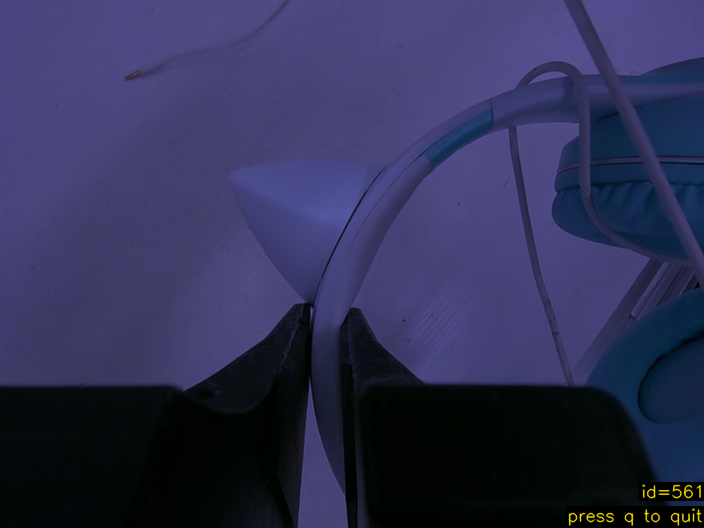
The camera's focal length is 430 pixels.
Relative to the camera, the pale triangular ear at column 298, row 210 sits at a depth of 13 cm.
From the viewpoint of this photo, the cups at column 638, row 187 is 12 cm away.
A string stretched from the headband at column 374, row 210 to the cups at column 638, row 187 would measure 8 cm.
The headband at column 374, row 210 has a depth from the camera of 13 cm.
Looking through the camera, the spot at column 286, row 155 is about 36 cm away.
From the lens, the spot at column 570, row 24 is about 44 cm away.
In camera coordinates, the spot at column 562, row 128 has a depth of 42 cm.
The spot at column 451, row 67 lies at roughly 40 cm from the camera.
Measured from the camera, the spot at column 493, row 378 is 37 cm away.
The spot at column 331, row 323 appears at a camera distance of 13 cm.
